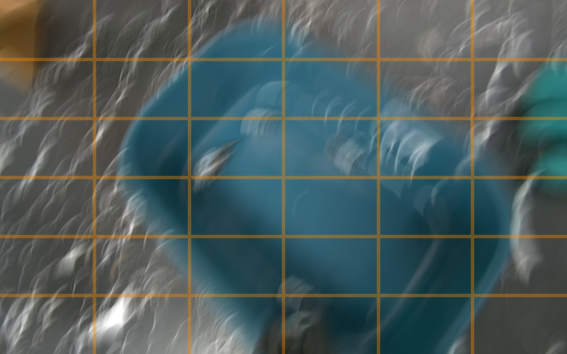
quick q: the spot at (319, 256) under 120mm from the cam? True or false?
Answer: false
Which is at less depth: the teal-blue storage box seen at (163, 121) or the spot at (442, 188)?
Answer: spot at (442, 188)
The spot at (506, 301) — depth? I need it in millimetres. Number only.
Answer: 172
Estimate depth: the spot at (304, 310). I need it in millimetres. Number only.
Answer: 191
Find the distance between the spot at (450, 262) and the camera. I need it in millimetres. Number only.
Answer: 172
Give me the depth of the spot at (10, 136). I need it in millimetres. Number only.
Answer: 323
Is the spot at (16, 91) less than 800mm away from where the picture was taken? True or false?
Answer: true
